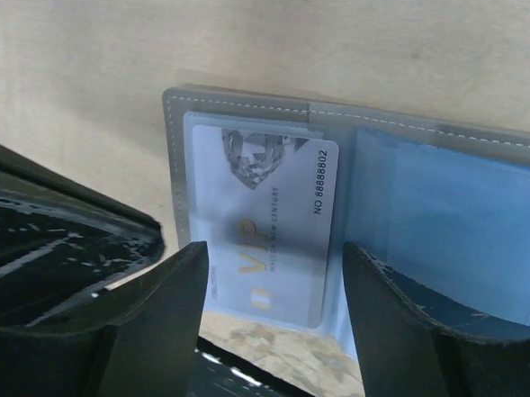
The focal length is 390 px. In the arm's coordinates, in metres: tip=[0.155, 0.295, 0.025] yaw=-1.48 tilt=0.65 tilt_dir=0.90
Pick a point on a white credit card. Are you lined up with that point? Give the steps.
White credit card: at (262, 174)
Going straight down, the gripper lands at: (284, 245)
Gap right in the picture ≈ -0.008 m
Gap up in the picture ≈ 0.029 m
Picture right, in the arm's axes = (cos(yaw), sin(yaw)) = (cos(-1.48), sin(-1.48)) = (0.091, -0.996)
Picture up, in the arm's axes = (-sin(yaw), cos(yaw)) = (0.996, 0.091)
Move = gap right × picture right + gap up × picture up = -0.008 × (0.091, -0.996) + 0.029 × (0.996, 0.091) = (0.028, 0.011) m
Target = tip + move = (0.155, 0.295) + (0.028, 0.011) = (0.183, 0.306) m
Distance to move = √(0.028² + 0.011²) = 0.030 m
Lined up (within 0.02 m)? 0.030 ≥ 0.02, so no
